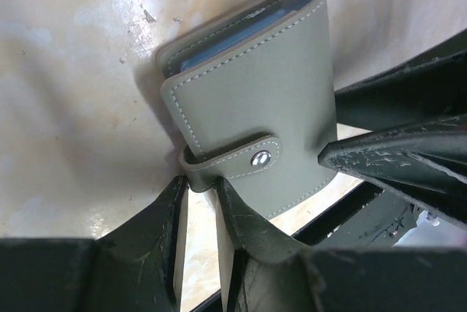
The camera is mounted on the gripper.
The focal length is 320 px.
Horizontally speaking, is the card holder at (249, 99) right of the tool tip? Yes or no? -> Yes
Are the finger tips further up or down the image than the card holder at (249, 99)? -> Down
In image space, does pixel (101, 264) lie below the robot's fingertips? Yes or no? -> Yes
